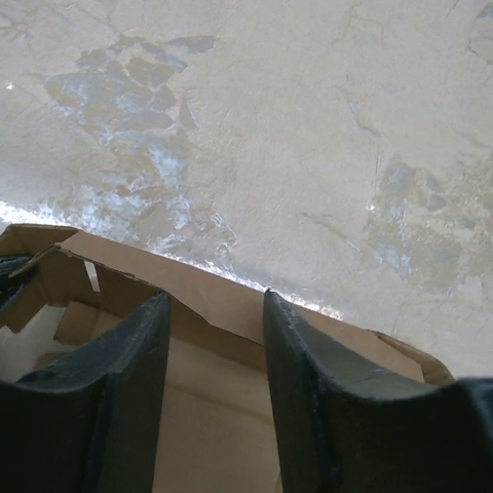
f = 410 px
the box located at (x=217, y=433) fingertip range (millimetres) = 114
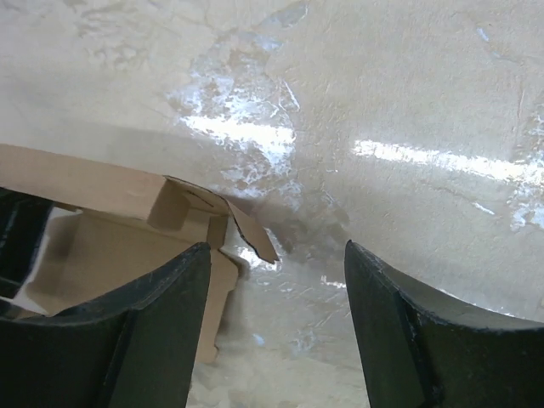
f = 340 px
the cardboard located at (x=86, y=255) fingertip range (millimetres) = 191
